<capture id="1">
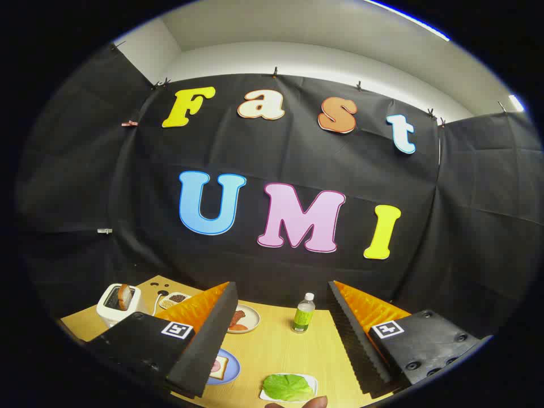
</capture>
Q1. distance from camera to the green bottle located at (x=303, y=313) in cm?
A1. 50.7 centimetres

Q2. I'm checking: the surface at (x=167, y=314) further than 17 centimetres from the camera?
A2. No

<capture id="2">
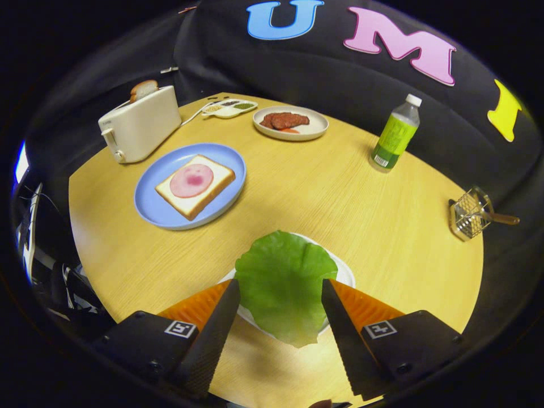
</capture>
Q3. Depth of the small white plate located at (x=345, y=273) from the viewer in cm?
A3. 20.5 centimetres

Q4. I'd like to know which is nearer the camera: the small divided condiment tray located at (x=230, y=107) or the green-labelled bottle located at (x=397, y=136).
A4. The green-labelled bottle

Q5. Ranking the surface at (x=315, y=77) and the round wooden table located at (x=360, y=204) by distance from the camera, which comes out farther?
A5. The surface at (x=315, y=77)

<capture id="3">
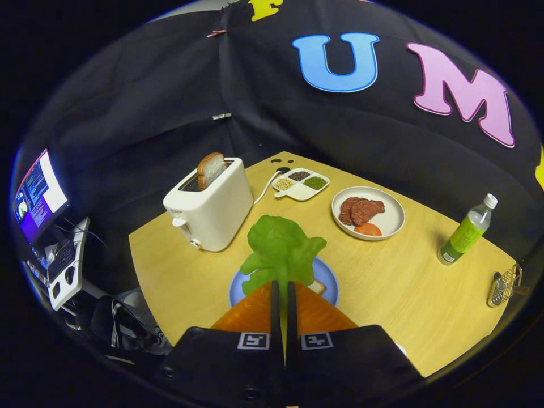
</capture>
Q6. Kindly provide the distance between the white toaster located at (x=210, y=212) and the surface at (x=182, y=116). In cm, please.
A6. 80.3 centimetres

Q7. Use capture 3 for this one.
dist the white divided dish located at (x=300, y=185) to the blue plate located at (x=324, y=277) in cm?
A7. 34.4 centimetres

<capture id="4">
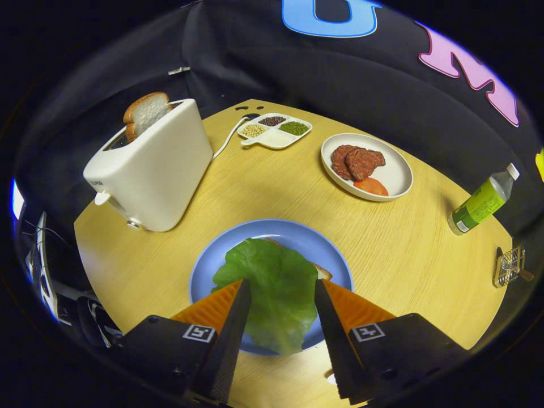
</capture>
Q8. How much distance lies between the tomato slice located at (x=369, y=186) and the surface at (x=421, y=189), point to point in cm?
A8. 15.0 centimetres

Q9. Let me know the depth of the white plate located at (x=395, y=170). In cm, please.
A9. 33.5 centimetres

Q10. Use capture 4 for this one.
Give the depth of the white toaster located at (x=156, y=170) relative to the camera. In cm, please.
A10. 20.8 centimetres

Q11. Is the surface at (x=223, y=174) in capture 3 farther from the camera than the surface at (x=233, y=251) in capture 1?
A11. No

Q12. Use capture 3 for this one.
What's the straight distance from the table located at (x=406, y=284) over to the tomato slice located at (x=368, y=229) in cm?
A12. 17.7 centimetres

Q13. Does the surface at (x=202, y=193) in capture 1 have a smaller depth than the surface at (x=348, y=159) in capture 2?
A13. No

